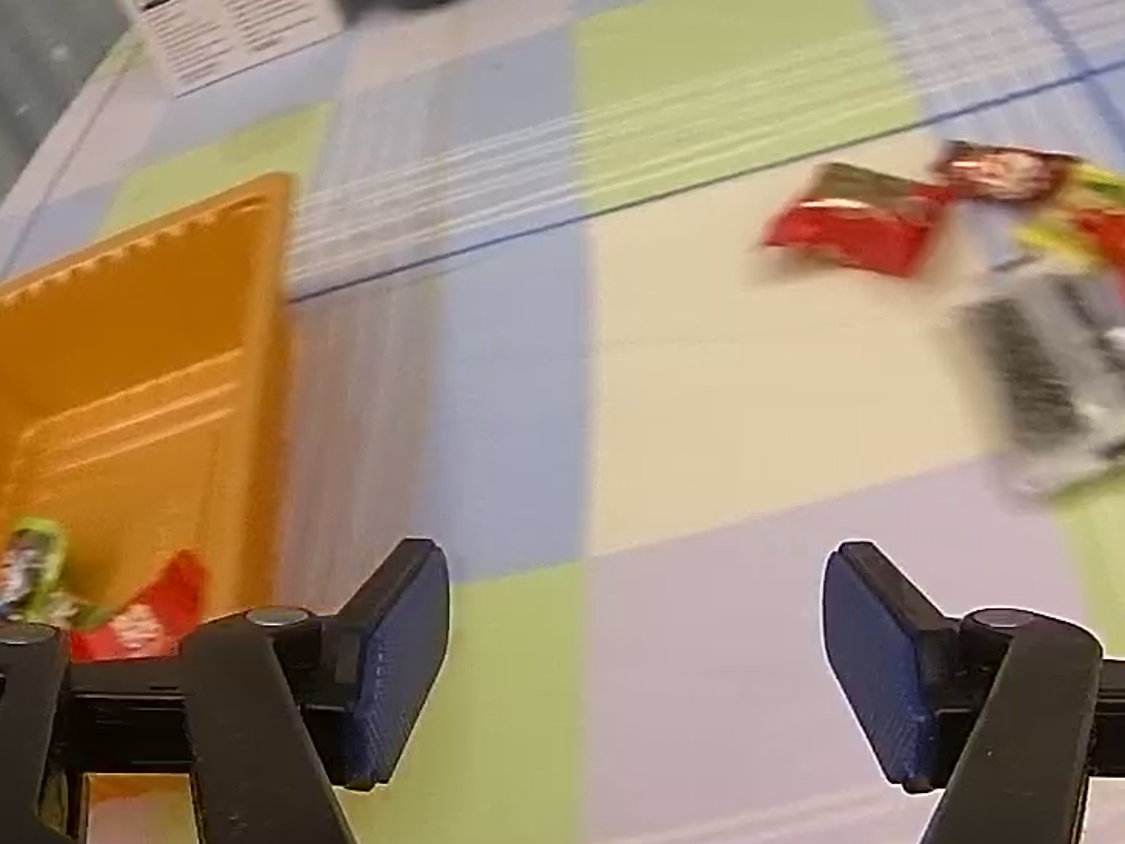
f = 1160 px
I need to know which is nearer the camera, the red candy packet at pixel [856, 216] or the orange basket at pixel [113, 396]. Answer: the red candy packet
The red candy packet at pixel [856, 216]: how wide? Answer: 35 mm
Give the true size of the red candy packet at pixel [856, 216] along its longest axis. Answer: 53 mm
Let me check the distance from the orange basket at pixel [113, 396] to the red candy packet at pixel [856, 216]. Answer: 351 mm
